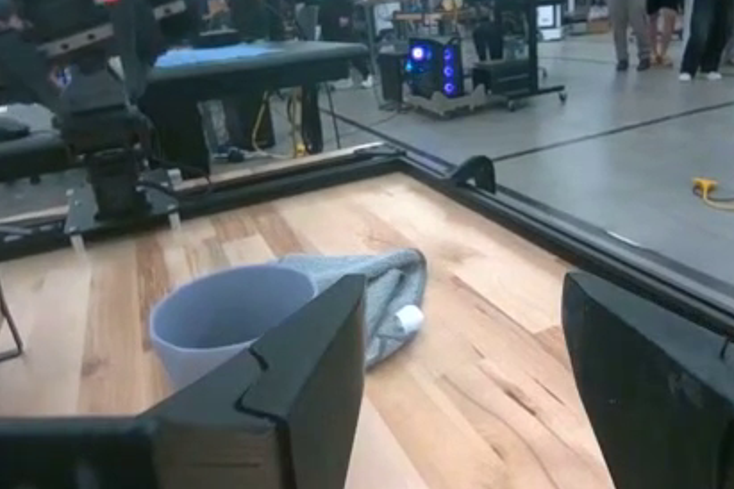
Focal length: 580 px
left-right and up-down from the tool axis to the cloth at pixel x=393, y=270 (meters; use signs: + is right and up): [-0.02, -0.18]
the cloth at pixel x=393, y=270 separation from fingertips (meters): 0.40
